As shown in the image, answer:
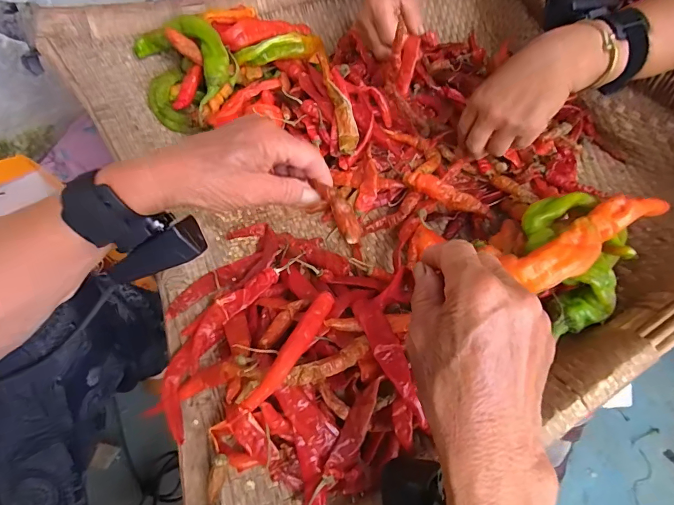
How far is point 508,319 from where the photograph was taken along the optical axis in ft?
0.63

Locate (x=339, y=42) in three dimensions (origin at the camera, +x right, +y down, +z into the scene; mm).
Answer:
(4, -297, 562)

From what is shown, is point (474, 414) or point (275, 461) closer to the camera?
point (474, 414)

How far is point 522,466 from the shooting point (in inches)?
7.11

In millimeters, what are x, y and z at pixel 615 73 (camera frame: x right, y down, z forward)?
(259, -166, 370)

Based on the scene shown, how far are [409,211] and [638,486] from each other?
647 millimetres

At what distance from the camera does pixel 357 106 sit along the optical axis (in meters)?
0.45

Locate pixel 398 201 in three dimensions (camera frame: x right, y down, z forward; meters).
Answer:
(0.065, -0.055, 0.425)

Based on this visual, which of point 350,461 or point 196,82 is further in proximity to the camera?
point 196,82

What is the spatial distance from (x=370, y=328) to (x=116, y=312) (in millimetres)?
266

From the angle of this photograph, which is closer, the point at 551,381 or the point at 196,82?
the point at 551,381

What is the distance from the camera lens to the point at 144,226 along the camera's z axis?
0.28 m

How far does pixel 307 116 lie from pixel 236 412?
1.025ft

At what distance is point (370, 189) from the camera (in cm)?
41.4

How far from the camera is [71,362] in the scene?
329 mm

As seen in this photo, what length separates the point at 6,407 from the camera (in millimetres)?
292

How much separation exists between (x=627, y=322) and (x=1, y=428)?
1.537 feet

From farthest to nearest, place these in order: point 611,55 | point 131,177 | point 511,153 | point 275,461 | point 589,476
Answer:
point 589,476 → point 511,153 → point 611,55 → point 275,461 → point 131,177

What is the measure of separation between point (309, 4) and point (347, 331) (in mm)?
479

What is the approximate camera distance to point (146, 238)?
28.6 cm

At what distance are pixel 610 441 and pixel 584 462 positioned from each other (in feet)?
0.21

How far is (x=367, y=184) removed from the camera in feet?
1.36

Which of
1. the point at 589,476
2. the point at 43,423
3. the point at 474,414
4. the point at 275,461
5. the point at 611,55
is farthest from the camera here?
the point at 589,476
